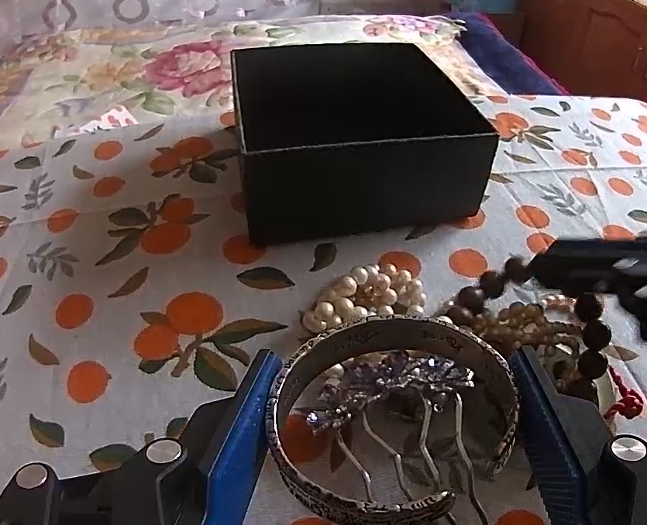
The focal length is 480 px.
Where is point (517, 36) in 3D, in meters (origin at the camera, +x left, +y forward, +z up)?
(-0.787, 1.713, 0.952)

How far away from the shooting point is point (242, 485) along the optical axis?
0.088m

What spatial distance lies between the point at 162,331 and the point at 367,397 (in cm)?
9.7

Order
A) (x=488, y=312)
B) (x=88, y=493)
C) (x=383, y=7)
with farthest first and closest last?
(x=383, y=7), (x=488, y=312), (x=88, y=493)

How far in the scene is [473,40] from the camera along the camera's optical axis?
1219 mm

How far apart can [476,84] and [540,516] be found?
106.7cm

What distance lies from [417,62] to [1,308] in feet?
0.959

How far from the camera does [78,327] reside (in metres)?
0.204

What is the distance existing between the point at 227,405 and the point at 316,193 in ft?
0.452

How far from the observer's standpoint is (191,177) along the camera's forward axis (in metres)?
0.282

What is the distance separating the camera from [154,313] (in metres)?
0.212

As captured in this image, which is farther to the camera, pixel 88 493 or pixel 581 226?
pixel 581 226

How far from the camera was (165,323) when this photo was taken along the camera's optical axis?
0.209 metres

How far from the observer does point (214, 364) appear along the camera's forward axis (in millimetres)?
195

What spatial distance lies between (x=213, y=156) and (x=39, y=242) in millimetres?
124

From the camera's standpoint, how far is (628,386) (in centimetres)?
18.3

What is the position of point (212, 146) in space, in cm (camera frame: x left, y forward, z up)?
(7.5, 30.6, 7.5)

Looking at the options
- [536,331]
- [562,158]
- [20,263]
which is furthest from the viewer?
[562,158]

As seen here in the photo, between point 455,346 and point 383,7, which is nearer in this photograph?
point 455,346

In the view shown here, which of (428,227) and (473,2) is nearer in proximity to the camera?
(428,227)

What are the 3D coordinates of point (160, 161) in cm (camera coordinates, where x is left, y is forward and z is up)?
(10.8, 29.4, 6.4)

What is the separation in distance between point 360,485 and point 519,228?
0.172 meters

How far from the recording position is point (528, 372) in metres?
0.101
